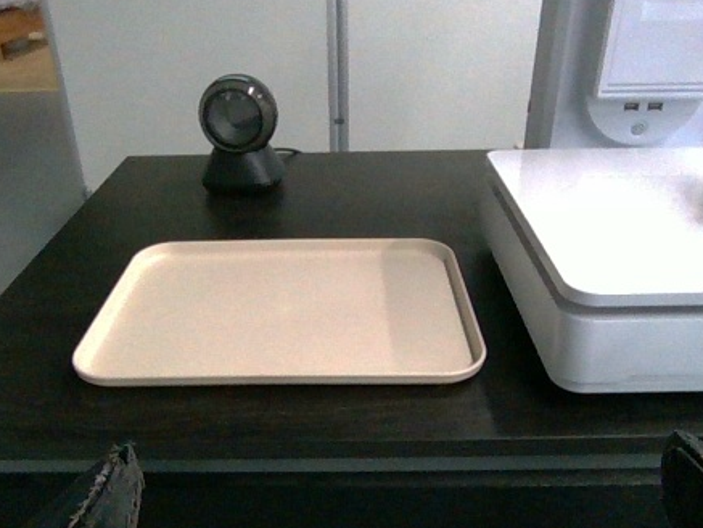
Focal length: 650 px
Work out how far pixel column 319, row 298 is from the camera's viewpoint.
0.56 m

Work out how far pixel column 293, row 482 is from the camera's viewpoint.
0.42 m

Work out how far pixel column 629, row 332 is from the camera's viewpoint.
0.40 m

Work out how far pixel column 235, row 229 is from the camera's viewpoint.
0.70 m

Work out how far pixel column 142, row 266 is from the camera's viewpoint.
0.61 m

Work out how far pixel column 504, row 227 is from the camera's viewpoint.
0.55 m

